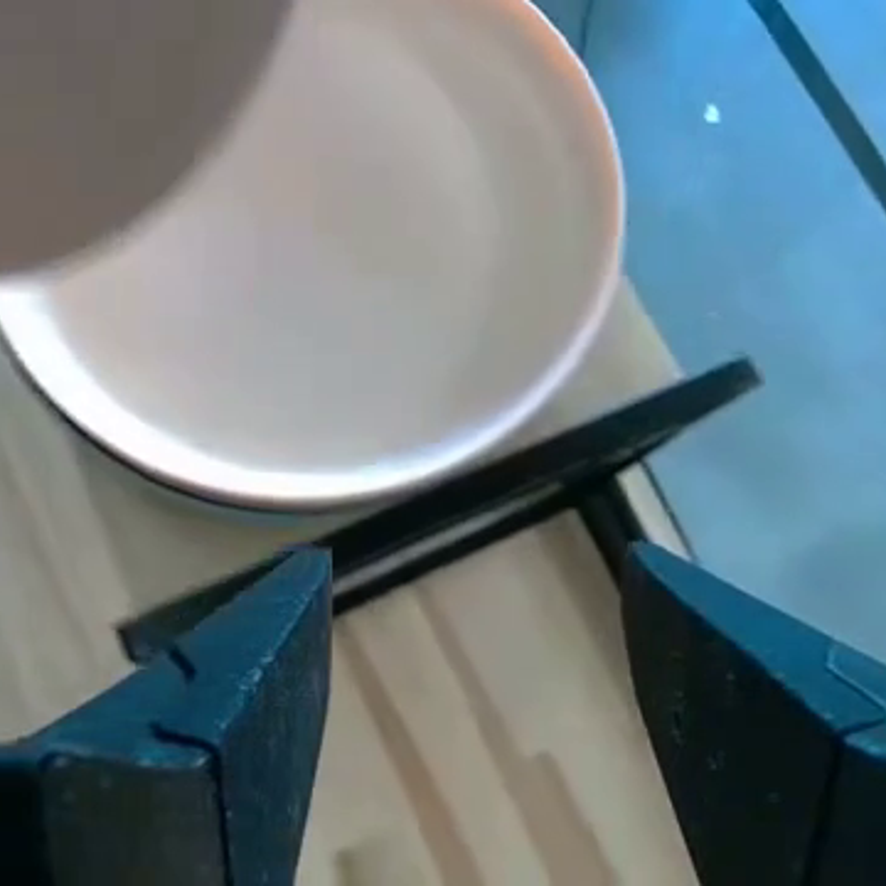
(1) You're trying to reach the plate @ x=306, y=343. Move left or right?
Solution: Left
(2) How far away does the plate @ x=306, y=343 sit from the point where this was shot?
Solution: Approximately 9 inches
